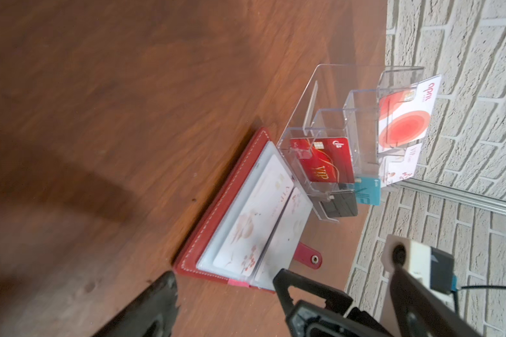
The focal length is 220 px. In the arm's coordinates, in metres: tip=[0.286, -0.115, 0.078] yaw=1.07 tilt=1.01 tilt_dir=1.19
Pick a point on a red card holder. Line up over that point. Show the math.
Red card holder: pixel (201, 235)
Going straight down, the gripper lands at: (183, 225)
Offset right in the image ≈ 0.007 m
Offset up in the image ≈ -0.010 m
Image right, in the arm's axes = (cos(yaw), sin(yaw)) = (cos(1.07), sin(1.07)) = (0.480, 0.877)
Image up, in the arm's axes = (-sin(yaw), cos(yaw)) = (-0.877, 0.480)
Move = offset right * image right + offset up * image up = 0.007 * (0.480, 0.877) + (-0.010) * (-0.877, 0.480) = (0.012, 0.001) m
Target = tip + move = (0.286, -0.115) + (0.012, 0.001) = (0.298, -0.114) m
Distance to move = sqrt(0.012^2 + 0.001^2) = 0.012 m
Already lined up (within 0.02 m)? 0.012 < 0.02, so yes
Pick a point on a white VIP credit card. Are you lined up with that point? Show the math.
White VIP credit card: pixel (242, 249)
Going straight down, the gripper lands at: (183, 225)
Offset right in the image ≈ 0.035 m
Offset up in the image ≈ -0.040 m
Image right, in the arm's axes = (cos(yaw), sin(yaw)) = (cos(1.07), sin(1.07)) = (0.480, 0.877)
Image up, in the arm's axes = (-sin(yaw), cos(yaw)) = (-0.877, 0.480)
Move = offset right * image right + offset up * image up = 0.035 * (0.480, 0.877) + (-0.040) * (-0.877, 0.480) = (0.052, 0.011) m
Target = tip + move = (0.286, -0.115) + (0.052, 0.011) = (0.338, -0.104) m
Distance to move = sqrt(0.052^2 + 0.011^2) = 0.053 m
Lined up (within 0.02 m)? 0.053 >= 0.02, so no
